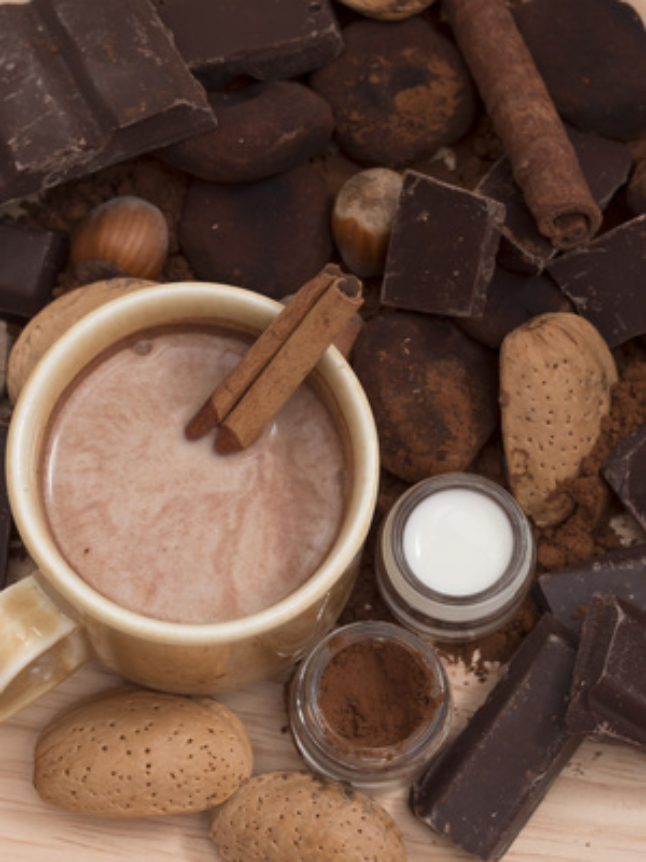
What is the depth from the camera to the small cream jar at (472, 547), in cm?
48.9
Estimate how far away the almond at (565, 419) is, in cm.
49.4
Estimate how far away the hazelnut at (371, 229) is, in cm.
50.6
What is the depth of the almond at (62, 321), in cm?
50.2
